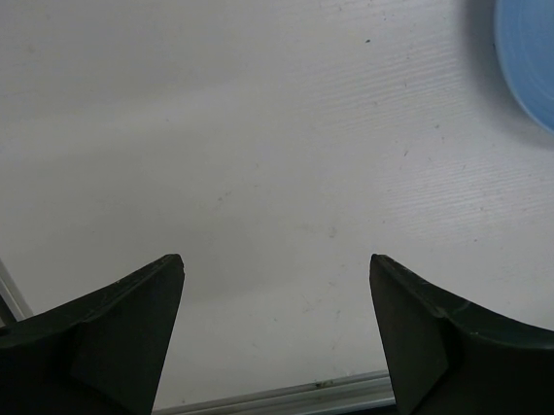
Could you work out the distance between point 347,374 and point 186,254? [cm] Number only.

20.0

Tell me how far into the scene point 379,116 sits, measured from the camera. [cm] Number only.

27.7

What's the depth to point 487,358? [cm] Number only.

5.9

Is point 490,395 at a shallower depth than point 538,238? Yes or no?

yes

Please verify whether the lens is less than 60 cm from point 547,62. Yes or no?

yes

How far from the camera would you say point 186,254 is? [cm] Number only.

32.2

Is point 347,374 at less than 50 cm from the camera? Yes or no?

yes

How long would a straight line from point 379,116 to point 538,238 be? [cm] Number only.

17.8

